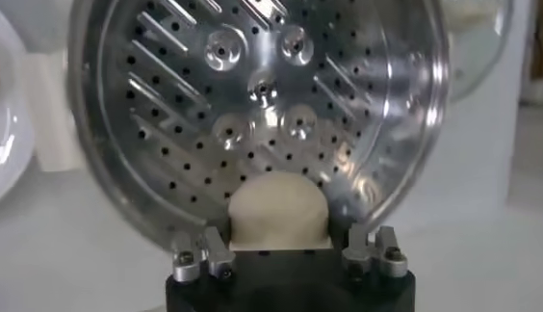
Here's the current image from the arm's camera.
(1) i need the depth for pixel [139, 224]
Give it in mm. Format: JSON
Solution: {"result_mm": 229}
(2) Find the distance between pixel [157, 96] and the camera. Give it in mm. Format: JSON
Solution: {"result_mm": 275}
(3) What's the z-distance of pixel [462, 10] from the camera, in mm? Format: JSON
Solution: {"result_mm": 439}
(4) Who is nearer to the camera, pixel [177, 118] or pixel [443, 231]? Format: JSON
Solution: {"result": "pixel [177, 118]"}
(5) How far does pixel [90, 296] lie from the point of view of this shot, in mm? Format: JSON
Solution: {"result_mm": 453}
